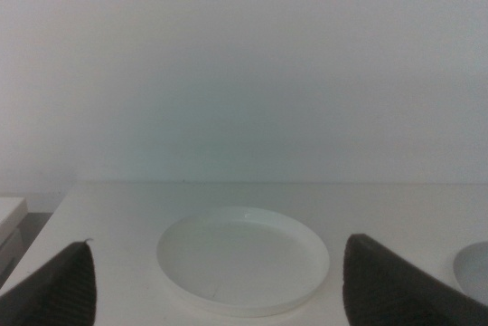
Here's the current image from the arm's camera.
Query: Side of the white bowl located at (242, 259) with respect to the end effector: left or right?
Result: Right
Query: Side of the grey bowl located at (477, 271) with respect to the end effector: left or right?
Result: Right
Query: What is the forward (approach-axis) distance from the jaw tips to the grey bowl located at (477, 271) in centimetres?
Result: Around 27.1 centimetres
